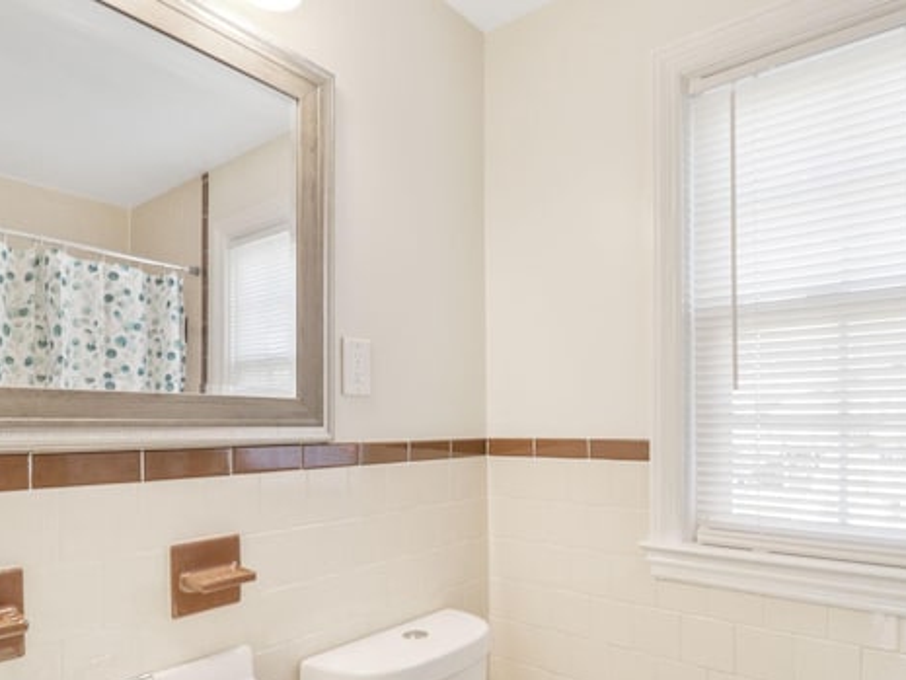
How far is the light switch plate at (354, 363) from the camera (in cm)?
135.2
